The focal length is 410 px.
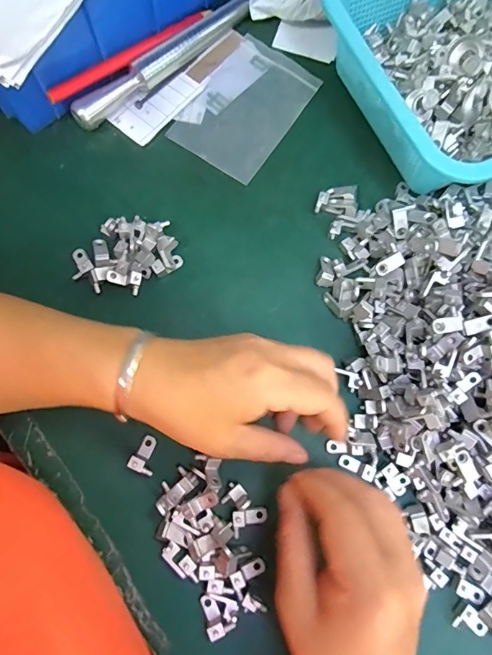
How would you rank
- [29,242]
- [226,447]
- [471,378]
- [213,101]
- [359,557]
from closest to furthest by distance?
1. [359,557]
2. [226,447]
3. [471,378]
4. [29,242]
5. [213,101]

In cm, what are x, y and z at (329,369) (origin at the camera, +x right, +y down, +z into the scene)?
(5.1, 2.5, 25.0)

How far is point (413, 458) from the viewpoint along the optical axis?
276 mm

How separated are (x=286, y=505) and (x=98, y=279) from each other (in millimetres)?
201

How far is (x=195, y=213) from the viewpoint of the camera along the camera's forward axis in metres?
0.325

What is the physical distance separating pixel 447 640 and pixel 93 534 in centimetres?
24.0

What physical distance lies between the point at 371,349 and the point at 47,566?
228mm

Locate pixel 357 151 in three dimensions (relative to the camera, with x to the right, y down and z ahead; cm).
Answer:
(9.2, -14.7, 34.5)

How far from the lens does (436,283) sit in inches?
11.55

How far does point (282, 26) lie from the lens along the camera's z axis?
0.363 metres

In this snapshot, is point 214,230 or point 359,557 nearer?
point 359,557

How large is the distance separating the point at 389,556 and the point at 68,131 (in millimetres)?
368

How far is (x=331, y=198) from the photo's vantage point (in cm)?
32.7

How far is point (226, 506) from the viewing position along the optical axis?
27.8 cm

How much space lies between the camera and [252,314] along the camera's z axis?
0.307 meters

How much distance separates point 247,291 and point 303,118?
0.522 feet

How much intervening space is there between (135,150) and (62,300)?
0.136 m

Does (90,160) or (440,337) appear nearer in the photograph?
(440,337)

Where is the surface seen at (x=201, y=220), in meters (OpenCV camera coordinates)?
(-0.035, -0.084, 0.323)

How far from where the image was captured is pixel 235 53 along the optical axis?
0.357 metres

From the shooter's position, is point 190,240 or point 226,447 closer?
point 226,447

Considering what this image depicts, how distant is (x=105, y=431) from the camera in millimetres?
289

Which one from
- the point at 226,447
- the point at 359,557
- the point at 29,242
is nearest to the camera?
the point at 359,557
